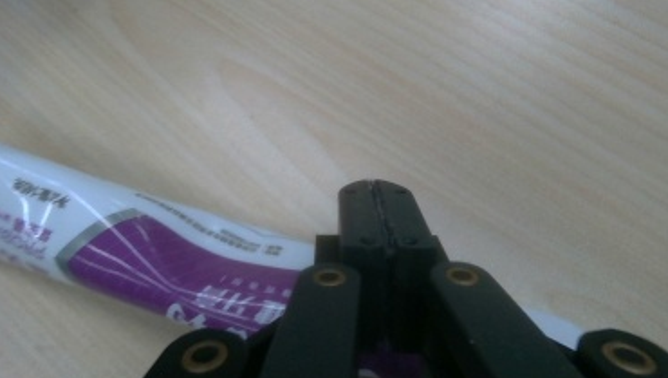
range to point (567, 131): 15cm
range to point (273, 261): 10cm
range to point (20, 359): 13cm
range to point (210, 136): 15cm
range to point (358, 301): 7cm
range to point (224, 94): 16cm
